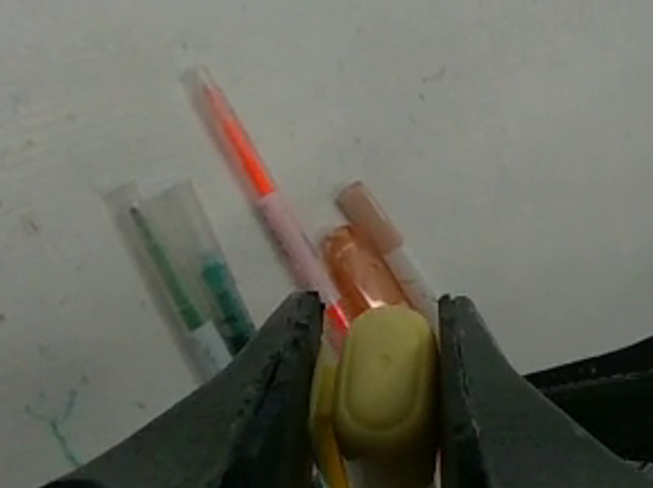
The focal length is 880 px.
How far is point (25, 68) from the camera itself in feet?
0.95

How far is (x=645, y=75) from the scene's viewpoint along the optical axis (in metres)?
0.51

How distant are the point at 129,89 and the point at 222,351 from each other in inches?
3.75

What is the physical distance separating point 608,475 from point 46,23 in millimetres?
264

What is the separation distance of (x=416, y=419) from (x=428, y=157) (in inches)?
10.92

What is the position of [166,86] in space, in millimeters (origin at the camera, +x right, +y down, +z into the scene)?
(-56, -56, 318)

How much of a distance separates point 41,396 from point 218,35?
0.465ft

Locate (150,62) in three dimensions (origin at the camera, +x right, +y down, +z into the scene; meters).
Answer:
(-0.061, -0.064, 0.316)

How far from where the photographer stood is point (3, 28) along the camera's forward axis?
287 mm

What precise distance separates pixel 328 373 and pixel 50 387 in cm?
17.3

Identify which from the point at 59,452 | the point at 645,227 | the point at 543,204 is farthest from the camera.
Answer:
the point at 645,227

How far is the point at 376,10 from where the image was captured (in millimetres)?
383

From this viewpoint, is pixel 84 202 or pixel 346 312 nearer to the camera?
pixel 84 202

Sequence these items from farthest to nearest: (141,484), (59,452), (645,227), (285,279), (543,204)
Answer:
(645,227), (543,204), (285,279), (59,452), (141,484)

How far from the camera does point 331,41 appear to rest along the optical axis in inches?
14.38

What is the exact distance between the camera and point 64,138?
294mm

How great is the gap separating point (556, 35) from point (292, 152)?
19.4 cm

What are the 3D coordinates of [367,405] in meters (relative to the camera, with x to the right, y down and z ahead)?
(0.006, 0.022, 0.122)

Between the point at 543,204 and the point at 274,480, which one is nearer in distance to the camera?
the point at 274,480

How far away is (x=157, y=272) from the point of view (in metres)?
0.31

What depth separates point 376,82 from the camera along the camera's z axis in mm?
377

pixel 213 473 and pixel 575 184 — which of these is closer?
pixel 213 473

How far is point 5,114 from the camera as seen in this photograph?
28.5 centimetres
